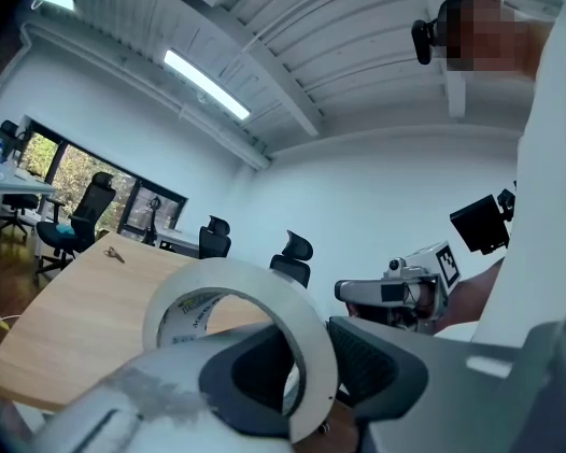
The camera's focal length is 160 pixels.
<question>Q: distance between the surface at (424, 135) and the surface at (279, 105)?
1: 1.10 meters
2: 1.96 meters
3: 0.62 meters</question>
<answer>2</answer>
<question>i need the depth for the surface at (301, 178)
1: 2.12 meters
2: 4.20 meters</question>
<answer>1</answer>
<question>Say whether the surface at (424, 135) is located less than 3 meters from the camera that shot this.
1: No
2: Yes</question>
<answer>2</answer>
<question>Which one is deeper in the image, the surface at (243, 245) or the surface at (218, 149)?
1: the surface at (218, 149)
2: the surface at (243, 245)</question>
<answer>1</answer>
